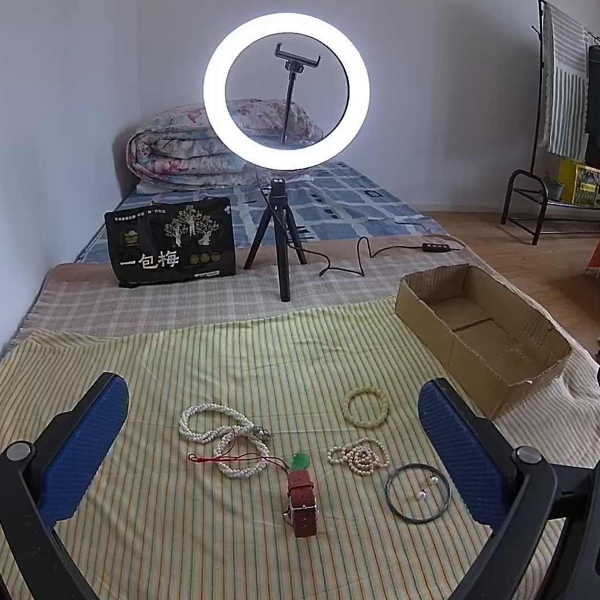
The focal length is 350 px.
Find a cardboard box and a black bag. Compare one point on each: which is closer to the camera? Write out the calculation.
Cardboard box: pixel (491, 339), depth ≈ 46.0 cm
Black bag: pixel (156, 244), depth ≈ 61.3 cm
Depths: 46.0 < 61.3
Answer: cardboard box
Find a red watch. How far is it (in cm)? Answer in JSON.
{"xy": [301, 498], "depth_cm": 24.3}
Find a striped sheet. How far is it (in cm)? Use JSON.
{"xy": [169, 539], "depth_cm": 24.2}
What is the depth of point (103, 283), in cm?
63.9
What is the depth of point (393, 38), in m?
1.48
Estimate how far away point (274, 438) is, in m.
0.35
